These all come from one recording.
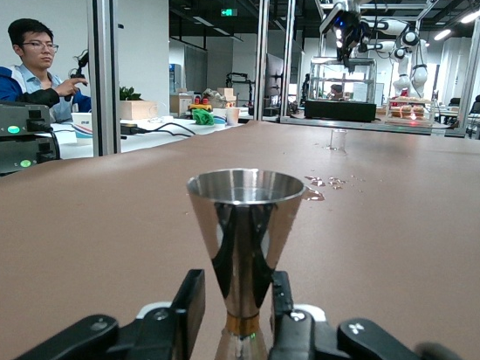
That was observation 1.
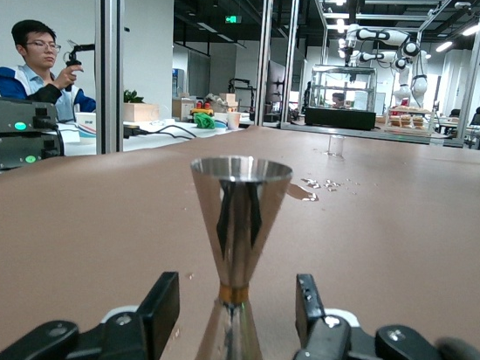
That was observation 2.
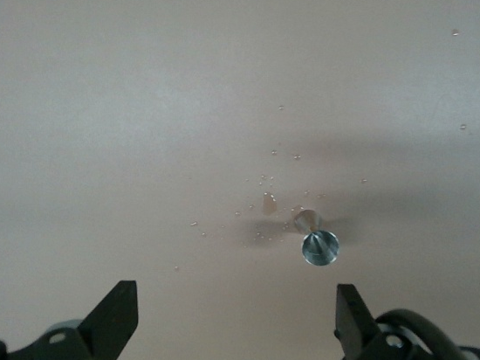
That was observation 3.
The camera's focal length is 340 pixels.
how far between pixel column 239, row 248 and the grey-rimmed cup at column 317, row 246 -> approx. 0.160 meters
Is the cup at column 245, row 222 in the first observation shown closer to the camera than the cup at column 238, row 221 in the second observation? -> yes
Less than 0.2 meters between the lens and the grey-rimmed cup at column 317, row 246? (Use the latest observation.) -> no
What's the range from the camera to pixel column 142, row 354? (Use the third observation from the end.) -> approx. 0.093 meters
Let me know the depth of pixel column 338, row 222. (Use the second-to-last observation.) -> approx. 0.442 meters
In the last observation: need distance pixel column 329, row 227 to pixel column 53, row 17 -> approx. 0.539 meters
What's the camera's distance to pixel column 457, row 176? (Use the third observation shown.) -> approx. 0.520 meters
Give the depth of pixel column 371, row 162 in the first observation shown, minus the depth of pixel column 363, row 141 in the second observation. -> -0.659 meters
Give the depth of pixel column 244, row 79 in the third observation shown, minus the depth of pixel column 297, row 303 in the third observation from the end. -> 0.258 meters
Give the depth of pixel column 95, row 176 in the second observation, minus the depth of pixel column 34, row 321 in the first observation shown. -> 0.348 meters
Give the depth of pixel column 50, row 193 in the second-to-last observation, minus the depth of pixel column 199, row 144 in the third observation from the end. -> -0.538 meters
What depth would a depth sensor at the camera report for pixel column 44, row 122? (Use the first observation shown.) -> approx. 0.661 meters
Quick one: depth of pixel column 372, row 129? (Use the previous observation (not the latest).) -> approx. 2.309 meters
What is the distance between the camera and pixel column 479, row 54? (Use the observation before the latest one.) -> approx. 1.947 meters
